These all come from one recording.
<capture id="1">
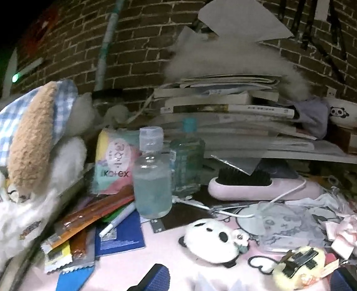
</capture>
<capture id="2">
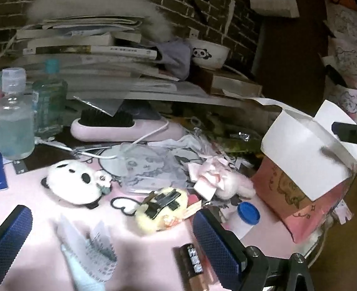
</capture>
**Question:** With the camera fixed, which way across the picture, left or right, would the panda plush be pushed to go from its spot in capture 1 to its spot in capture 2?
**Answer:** Left.

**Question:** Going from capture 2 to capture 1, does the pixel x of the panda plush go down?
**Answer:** No.

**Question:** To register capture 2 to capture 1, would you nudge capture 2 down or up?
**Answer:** Down.

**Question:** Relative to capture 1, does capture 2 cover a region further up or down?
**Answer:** Down.

